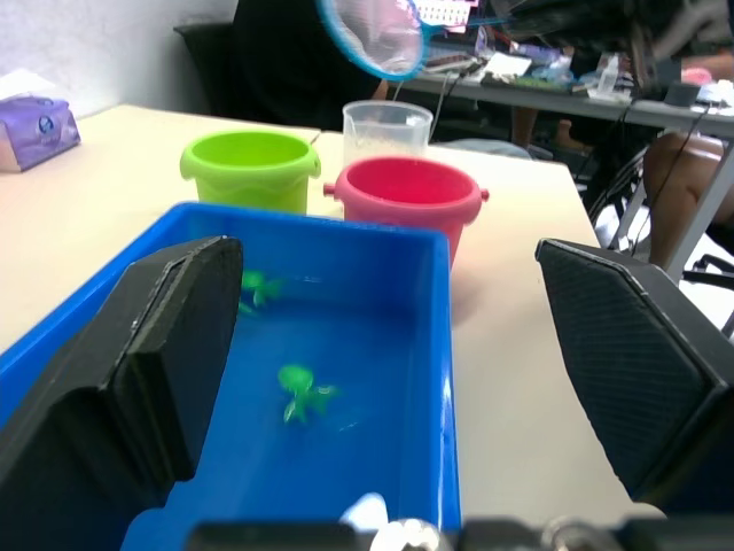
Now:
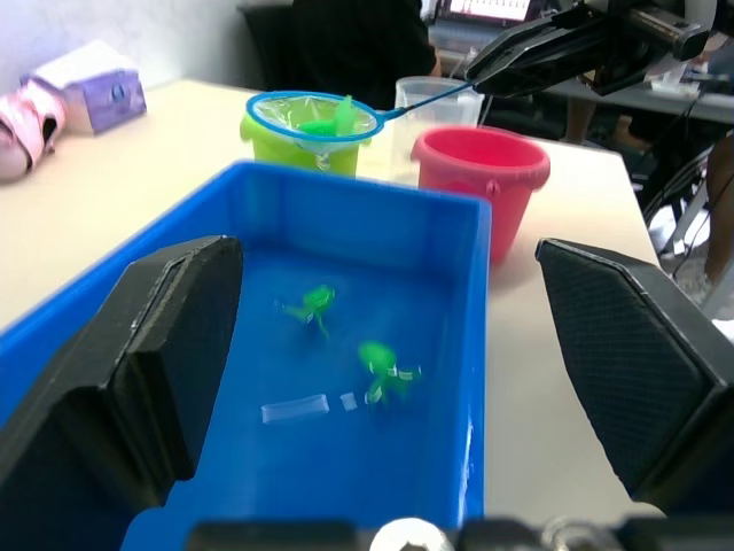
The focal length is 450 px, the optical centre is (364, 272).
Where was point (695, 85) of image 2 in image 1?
[627, 92]
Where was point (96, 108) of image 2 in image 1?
[22, 143]
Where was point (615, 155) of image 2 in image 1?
[559, 165]
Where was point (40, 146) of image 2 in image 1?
out of view
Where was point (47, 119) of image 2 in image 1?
out of view
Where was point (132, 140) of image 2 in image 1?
[65, 175]
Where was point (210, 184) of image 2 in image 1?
[149, 231]
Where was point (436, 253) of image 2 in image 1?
[394, 286]
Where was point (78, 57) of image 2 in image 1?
out of view
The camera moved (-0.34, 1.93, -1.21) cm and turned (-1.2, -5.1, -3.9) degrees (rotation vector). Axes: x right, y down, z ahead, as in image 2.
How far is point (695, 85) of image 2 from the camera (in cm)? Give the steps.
Same point in image 1: (627, 92)
Lens distortion: too large to triangulate
Depth ~ 100.4 cm
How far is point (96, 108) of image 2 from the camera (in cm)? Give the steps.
Same point in image 1: (22, 143)
Lens distortion: small
Without the rotation = (22, 143) rotated by (1.2, 5.1, 3.9) degrees = (88, 120)
Parallax in y = 120 - 108 = 12 px
Pixels from centre = 120 - 272 = -152 px
Depth = (focal length * move down - pixels from centre * move ahead) / parallax = (450 * 1.93 - (-152) * (-1.21)) / 12 = (868.5 - 183.92) / 12 = 684.58 / 12 = 57.0 cm
